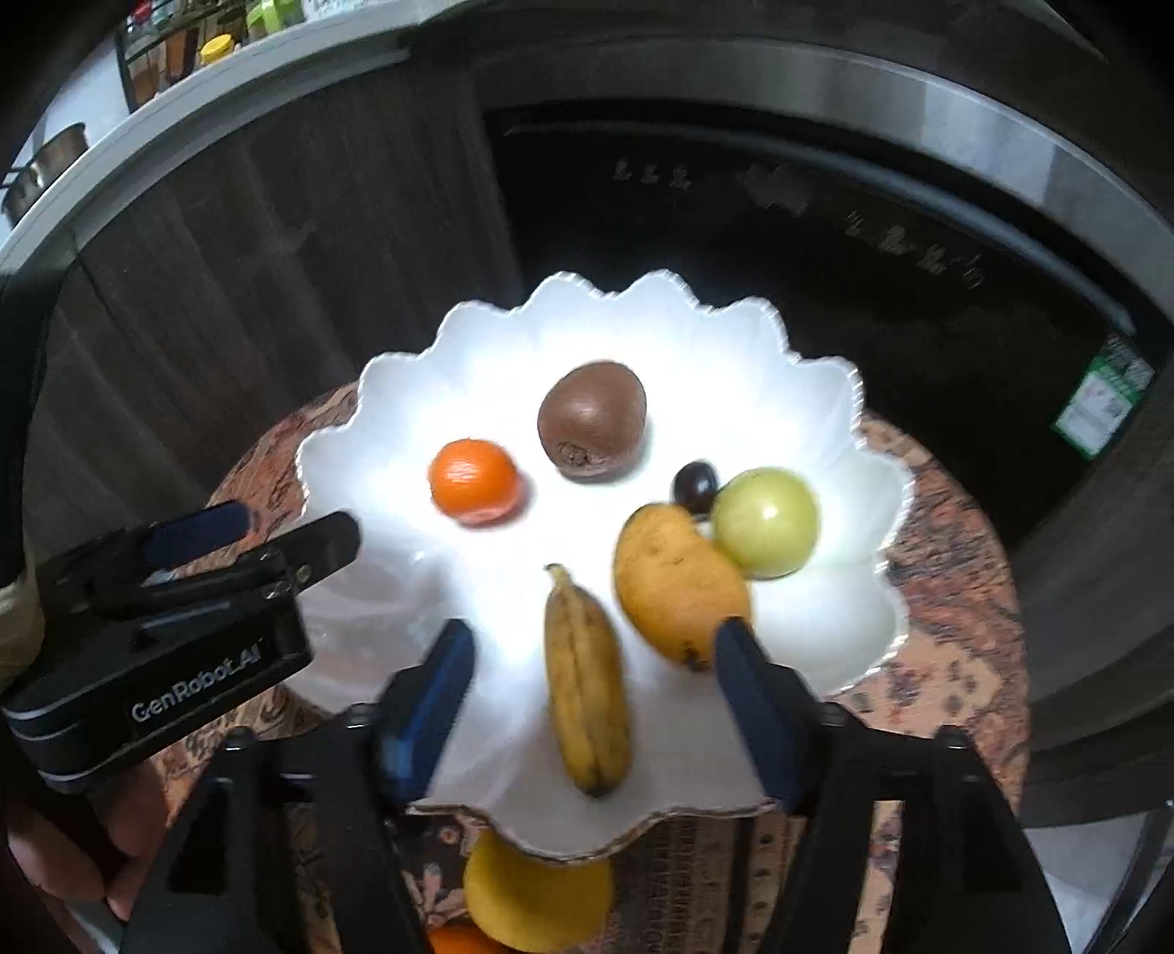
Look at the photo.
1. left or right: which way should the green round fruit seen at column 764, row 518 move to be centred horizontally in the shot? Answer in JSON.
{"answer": "left"}
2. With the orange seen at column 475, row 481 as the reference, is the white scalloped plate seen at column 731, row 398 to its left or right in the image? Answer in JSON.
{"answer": "right"}
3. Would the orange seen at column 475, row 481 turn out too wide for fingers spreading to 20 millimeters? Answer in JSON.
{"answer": true}
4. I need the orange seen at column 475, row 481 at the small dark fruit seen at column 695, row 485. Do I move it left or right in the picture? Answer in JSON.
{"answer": "right"}
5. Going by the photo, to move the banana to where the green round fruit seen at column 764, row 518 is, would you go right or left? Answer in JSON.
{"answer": "right"}
